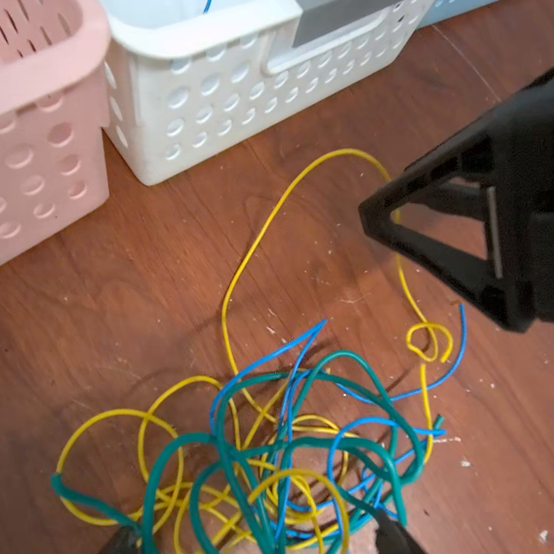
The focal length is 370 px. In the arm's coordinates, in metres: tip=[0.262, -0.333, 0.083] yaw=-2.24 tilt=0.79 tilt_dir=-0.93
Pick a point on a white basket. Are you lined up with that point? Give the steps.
White basket: pixel (206, 78)
Going straight down, the gripper lands at: (233, 506)
Gap right in the image: about -0.020 m
Gap up in the image: about 0.143 m
Image right, in the arm's axes = (cos(yaw), sin(yaw)) = (cos(-2.24), sin(-2.24)) = (-0.620, -0.784)
Image up, in the arm's axes = (-sin(yaw), cos(yaw)) = (0.784, -0.620)
Move = gap right * image right + gap up * image up = -0.020 * (-0.620, -0.784) + 0.143 * (0.784, -0.620) = (0.125, -0.073) m
New position = tip + move = (0.262, -0.333) + (0.125, -0.073) = (0.387, -0.406) m
Distance to move = sqrt(0.125^2 + (-0.073)^2) = 0.145 m
Lined up (within 0.02 m)? 0.145 >= 0.02, so no
